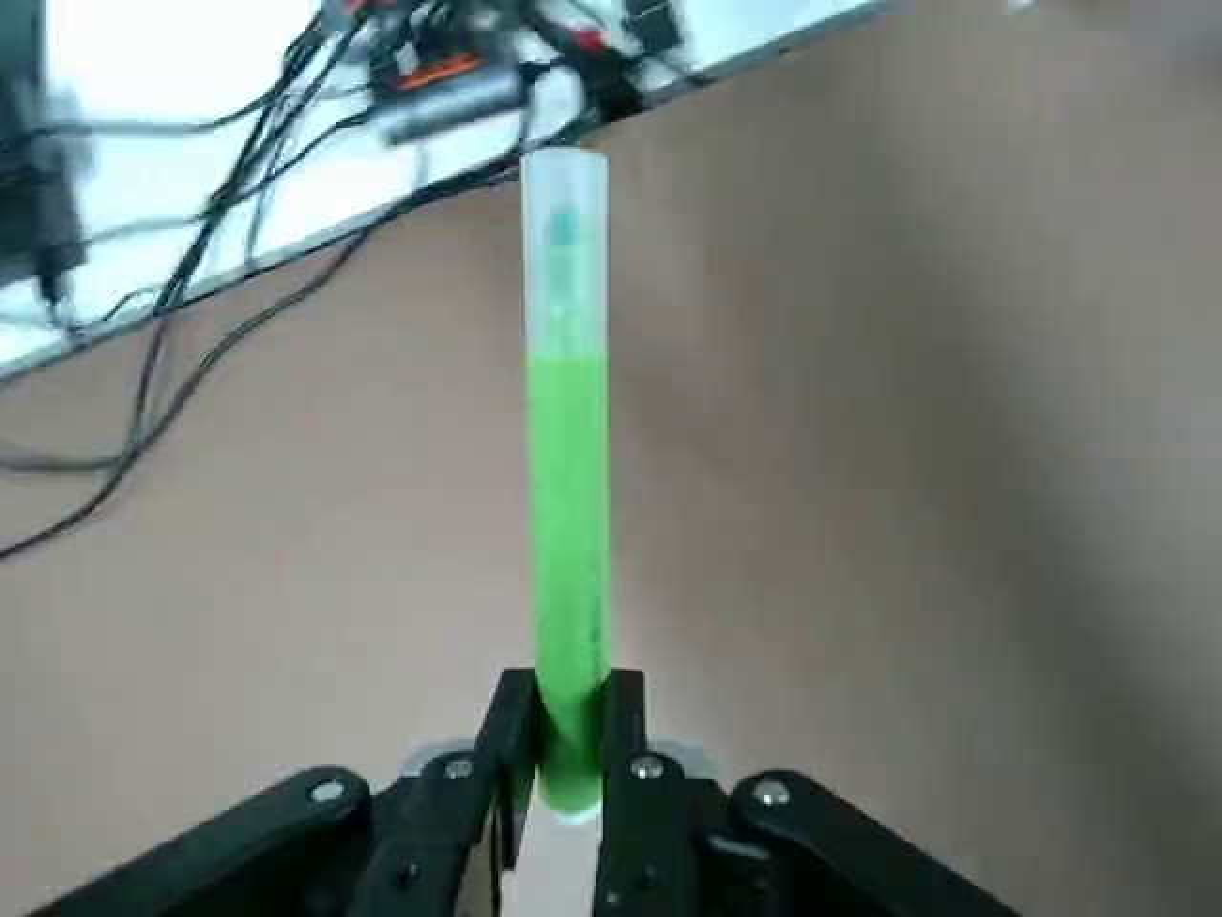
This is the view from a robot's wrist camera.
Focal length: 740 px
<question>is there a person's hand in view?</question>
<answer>no, there's no hand to be seen.</answer>
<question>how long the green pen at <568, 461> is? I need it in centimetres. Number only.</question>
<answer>12.4</answer>
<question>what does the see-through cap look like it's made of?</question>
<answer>clear plastic</answer>
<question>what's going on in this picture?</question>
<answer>a black gripper is holding a bright green pen or marker with a clear cap over a plain brownish surface, with tangled black cables at the upper left.</answer>
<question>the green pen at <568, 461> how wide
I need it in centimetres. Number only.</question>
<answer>1.4</answer>
